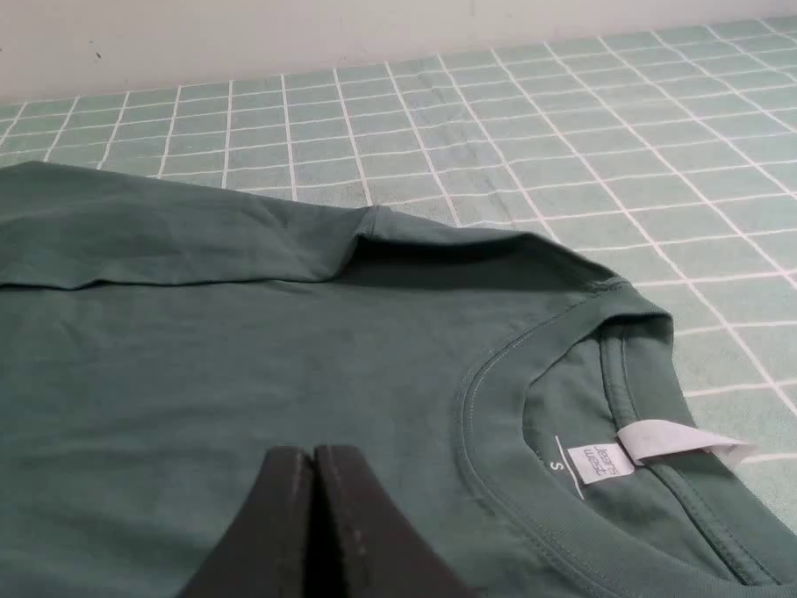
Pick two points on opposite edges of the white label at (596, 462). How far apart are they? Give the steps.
Actual span ≈ 2.1 cm
Edges: (575, 467), (626, 455)
Apparent span = √((626 − 575)² + (467 − 455)²) = 52 px
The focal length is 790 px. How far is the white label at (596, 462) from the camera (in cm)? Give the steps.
Depth = focal length × actual span / apparent span = 790 × 2.1 / 52 = 31.9 cm
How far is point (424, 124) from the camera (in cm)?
62.3
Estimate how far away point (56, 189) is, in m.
0.57
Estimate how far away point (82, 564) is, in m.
0.30
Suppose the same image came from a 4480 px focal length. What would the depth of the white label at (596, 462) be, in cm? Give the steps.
Depth = focal length × actual span / apparent span = 4480 × 2.1 / 52 = 180.9 cm
